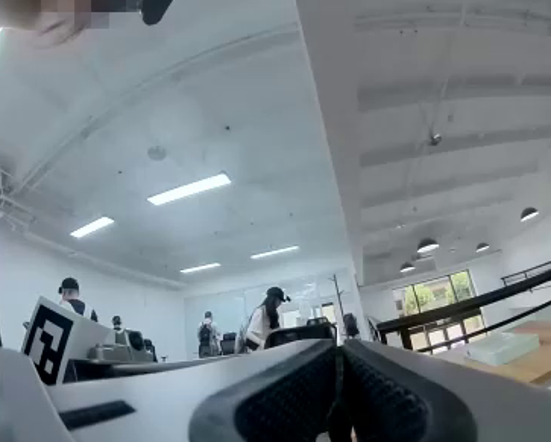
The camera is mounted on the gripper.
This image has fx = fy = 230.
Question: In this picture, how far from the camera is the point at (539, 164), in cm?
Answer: 362.0 centimeters

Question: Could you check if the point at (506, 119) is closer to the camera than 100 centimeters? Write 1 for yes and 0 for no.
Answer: 0

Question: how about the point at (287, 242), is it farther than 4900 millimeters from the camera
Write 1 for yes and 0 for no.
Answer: 1

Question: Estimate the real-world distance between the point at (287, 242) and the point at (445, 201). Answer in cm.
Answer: 476.0 centimeters

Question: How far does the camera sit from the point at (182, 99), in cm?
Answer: 274.2 centimeters

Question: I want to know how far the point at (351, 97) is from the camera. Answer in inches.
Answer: 44.7 inches

